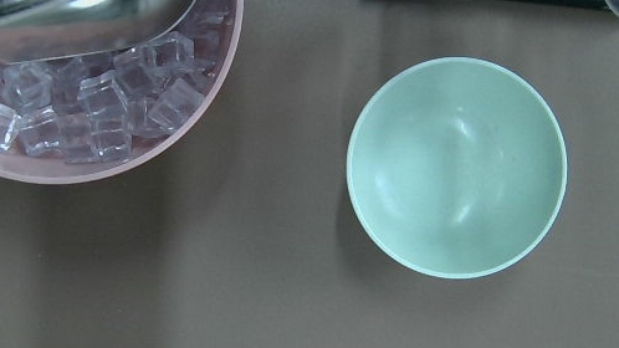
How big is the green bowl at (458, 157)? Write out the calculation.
Actual span ~ 13.6 cm
Opposite edges: (456, 57), (456, 277)
Span in the image = 277 - 57 = 220 px
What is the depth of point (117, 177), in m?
0.40
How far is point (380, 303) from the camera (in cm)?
40.5
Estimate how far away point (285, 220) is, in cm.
40.4
